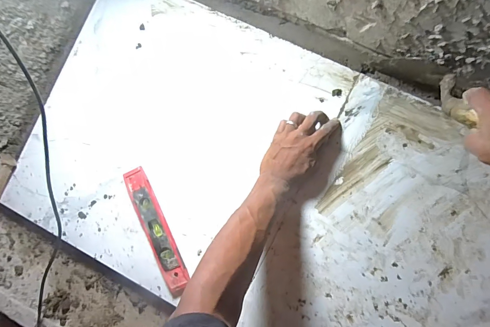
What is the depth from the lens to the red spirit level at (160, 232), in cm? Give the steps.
Opposite edges: (130, 170), (182, 292)
True size parallel to the image plane ≈ 23.1 cm
Apparent size = sqrt((182 - 130)^2 + (292 - 170)^2) = 133 px
Focal length ≈ 290 px
Distance = focal length * true size / apparent size = 290 * 23.1 / 133 = 50.4 cm
